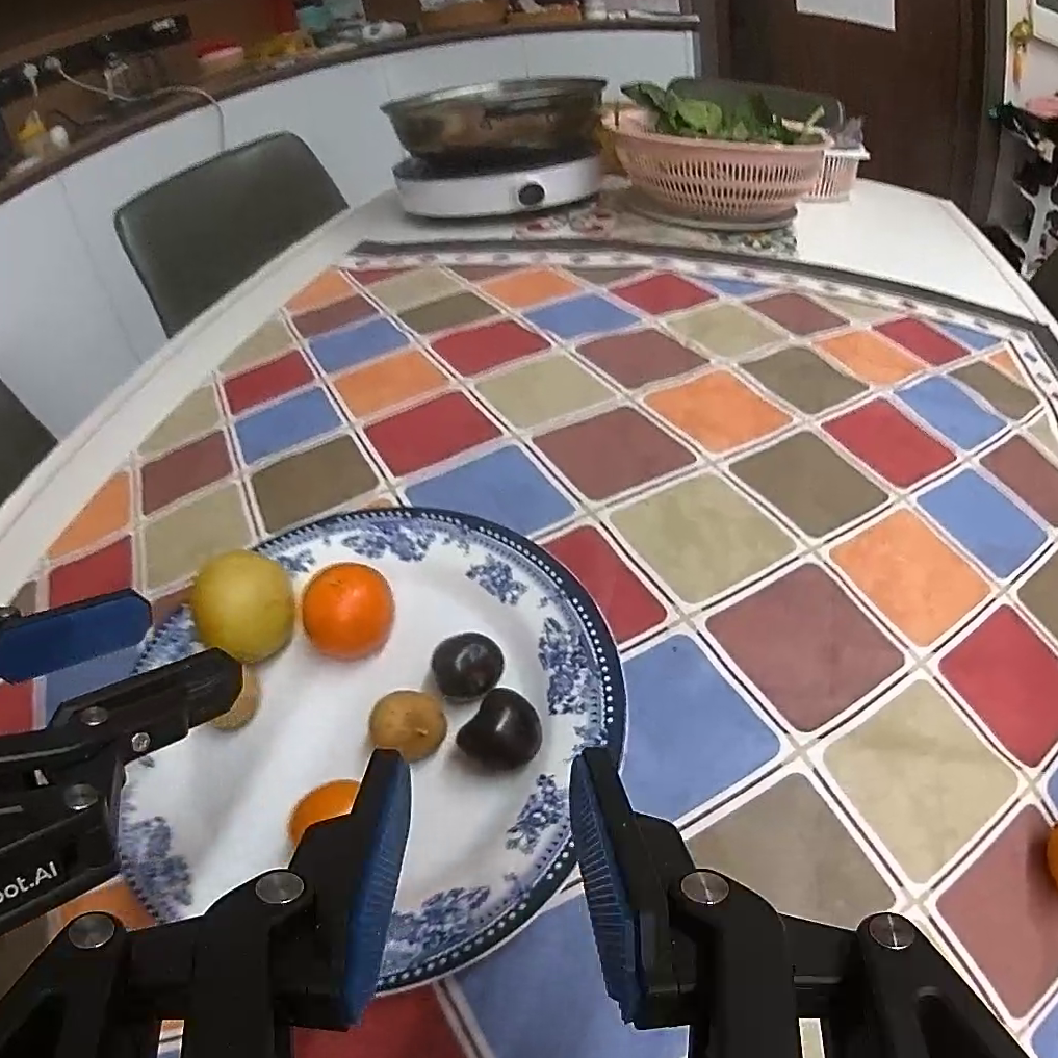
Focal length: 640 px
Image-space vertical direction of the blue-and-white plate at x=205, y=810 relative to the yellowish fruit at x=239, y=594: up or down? down
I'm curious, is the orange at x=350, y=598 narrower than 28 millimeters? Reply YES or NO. NO
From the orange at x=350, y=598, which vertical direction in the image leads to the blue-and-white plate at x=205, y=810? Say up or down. down
